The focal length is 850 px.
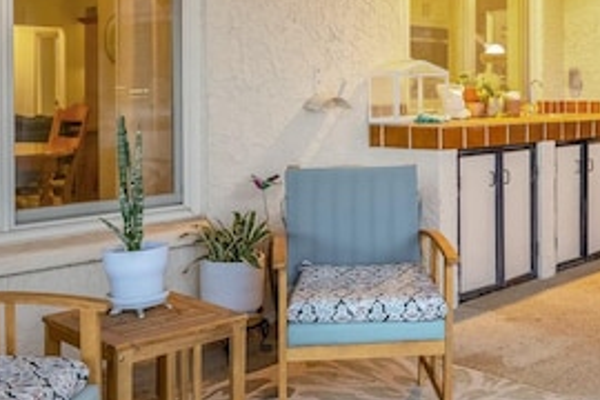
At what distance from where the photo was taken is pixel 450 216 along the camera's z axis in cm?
451

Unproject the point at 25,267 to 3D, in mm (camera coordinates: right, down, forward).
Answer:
(-1030, 246, 3379)

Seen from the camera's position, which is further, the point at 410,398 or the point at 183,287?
the point at 183,287

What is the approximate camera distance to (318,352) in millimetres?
2920

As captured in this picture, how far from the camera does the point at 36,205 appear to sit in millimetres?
3670

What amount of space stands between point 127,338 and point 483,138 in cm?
262

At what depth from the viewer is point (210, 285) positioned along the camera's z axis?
12.5 feet

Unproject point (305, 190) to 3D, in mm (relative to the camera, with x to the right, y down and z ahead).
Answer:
(27, -46, 3560)

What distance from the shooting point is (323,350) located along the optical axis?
2.92 metres

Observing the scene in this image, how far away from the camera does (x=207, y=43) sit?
3949 mm

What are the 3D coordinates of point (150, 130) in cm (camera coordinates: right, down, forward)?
(-69, -33, 399)

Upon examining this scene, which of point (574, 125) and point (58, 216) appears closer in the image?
point (58, 216)

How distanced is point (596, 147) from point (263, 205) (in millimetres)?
2496

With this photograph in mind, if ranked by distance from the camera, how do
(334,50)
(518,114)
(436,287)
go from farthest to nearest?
1. (518,114)
2. (334,50)
3. (436,287)

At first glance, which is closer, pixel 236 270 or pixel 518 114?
pixel 236 270

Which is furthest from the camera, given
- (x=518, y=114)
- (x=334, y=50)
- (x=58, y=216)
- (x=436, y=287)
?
(x=518, y=114)

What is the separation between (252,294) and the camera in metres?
3.83

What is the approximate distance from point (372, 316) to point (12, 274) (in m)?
1.39

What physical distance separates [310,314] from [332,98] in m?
1.77

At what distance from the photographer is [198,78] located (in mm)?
3982

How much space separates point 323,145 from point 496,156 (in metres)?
1.01

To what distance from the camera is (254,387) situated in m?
3.50

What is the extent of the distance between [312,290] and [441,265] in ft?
2.34
